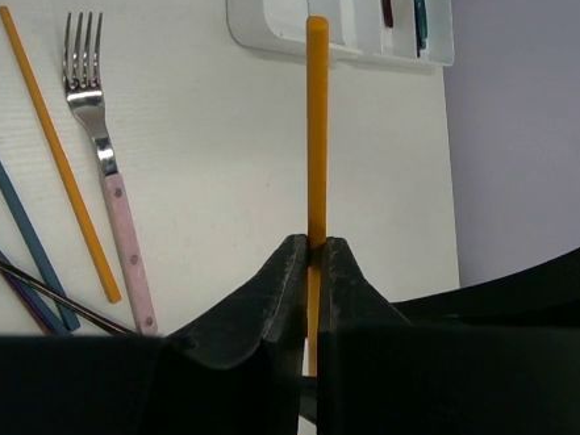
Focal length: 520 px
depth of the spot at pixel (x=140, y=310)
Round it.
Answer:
It's about 36 centimeters away.
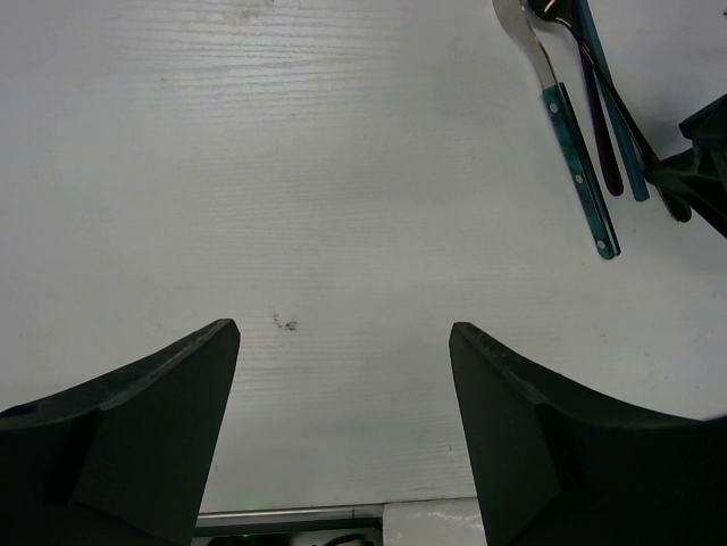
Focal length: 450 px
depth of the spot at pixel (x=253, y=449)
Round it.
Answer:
It's about 31 centimeters away.
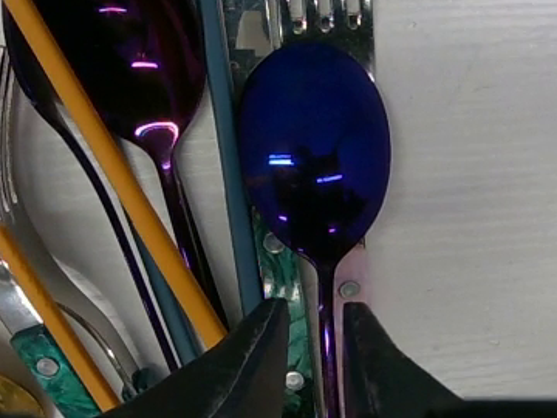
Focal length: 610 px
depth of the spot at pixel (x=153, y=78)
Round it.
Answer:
It's about 14 centimeters away.
